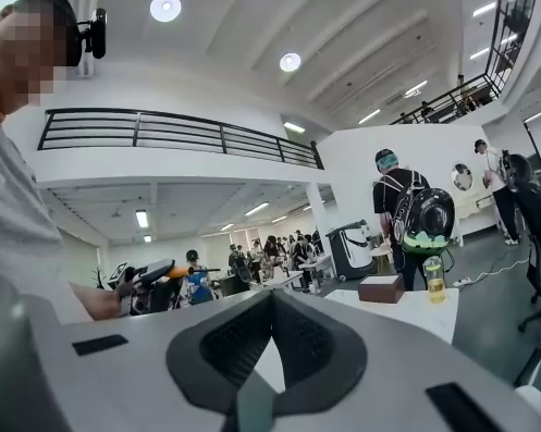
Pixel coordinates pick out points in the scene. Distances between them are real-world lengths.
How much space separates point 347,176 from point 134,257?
7.746 m

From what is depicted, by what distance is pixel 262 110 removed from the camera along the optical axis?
406.4 centimetres

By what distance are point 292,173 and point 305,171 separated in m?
0.496

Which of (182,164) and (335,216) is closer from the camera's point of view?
(182,164)

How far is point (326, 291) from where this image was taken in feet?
9.435

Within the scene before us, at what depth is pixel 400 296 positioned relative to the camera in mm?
593

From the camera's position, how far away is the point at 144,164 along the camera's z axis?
1.904 m

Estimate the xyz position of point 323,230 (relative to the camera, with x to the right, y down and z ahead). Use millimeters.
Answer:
(1272, 344, 3811)

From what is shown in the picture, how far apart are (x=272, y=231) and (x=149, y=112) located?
592.2 centimetres

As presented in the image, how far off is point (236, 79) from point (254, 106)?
934 millimetres

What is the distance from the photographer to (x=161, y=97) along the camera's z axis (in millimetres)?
2402

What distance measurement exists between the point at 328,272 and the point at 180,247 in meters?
5.604

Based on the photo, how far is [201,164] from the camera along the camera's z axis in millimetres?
2436

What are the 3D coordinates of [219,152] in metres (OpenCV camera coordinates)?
(-0.896, -1.095, 2.684)

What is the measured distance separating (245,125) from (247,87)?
4.703ft

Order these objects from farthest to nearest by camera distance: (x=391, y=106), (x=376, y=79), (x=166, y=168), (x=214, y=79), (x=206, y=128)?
(x=391, y=106) → (x=376, y=79) → (x=214, y=79) → (x=206, y=128) → (x=166, y=168)

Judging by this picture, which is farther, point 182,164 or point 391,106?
point 391,106

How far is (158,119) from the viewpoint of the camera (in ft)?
7.544

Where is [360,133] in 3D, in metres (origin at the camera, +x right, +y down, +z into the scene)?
(2.335, -2.128, 3.631)

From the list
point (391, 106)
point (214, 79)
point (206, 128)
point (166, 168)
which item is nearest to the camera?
point (166, 168)

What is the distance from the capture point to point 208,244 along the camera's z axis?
6.872 meters

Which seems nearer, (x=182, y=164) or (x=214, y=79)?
(x=182, y=164)

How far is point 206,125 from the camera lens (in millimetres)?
2888
